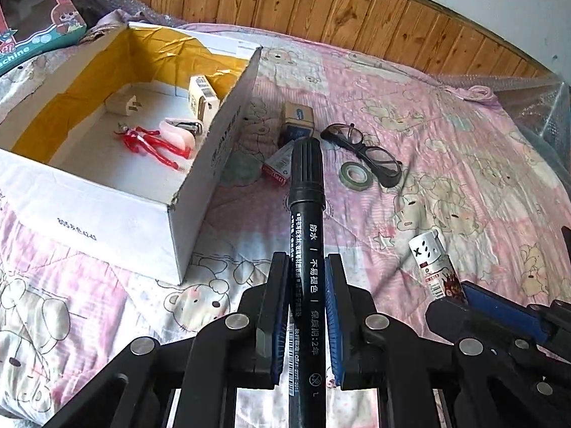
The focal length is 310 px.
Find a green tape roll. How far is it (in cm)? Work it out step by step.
Pixel: (355, 173)
Edge pixels: (342, 163), (367, 188)
Size in pixels = √((367 − 342)² + (188 − 163)²) = 35 px
Physical size ≈ 5.2 cm
Distance = focal length × physical size ÷ size in pixels = 310 × 5.2 ÷ 35 = 46.1 cm
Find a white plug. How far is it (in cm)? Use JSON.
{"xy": [128, 105], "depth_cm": 40.0}
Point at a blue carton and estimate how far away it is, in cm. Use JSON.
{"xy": [299, 120], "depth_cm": 42.9}
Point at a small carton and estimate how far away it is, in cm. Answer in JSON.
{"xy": [204, 98], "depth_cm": 39.5}
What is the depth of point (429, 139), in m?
0.588
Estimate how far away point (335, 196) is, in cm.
40.9
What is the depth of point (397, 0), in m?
0.667
